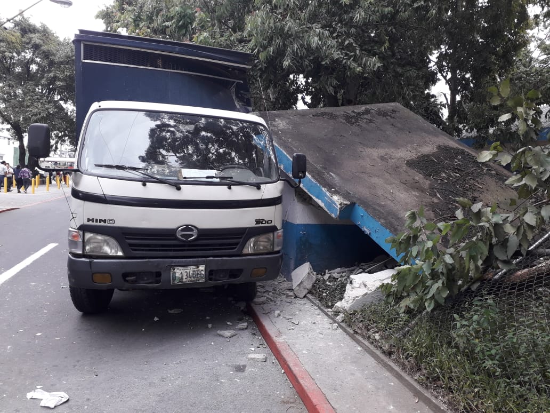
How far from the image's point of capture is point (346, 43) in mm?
9250

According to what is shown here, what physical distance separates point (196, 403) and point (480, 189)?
4433mm

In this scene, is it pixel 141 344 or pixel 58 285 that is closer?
pixel 141 344

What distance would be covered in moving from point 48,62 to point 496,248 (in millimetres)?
32496

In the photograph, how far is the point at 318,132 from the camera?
6.83 metres

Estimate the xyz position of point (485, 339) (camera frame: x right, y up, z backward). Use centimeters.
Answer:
(157, -99, -343)

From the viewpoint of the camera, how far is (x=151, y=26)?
38.7 feet

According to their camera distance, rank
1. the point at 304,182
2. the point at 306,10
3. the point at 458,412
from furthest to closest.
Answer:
the point at 306,10 → the point at 304,182 → the point at 458,412

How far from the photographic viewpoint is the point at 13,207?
49.5ft

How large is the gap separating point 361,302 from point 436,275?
1135 millimetres

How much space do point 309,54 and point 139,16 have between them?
18.2 feet

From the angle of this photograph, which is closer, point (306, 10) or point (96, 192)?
point (96, 192)

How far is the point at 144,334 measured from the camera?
4.60m

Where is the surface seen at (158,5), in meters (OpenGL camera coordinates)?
(-2.93, 5.02, -11.45)

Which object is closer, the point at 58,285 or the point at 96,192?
the point at 96,192

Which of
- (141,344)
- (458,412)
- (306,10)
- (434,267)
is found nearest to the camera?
(458,412)

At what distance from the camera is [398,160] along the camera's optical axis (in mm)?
6355

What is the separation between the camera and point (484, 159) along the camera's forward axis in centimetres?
342

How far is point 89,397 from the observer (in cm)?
338

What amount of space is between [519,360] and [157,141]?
143 inches

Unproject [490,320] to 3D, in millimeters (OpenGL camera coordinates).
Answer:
(1631, -867, -3473)

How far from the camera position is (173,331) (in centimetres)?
472

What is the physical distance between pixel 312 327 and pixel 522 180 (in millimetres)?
2417
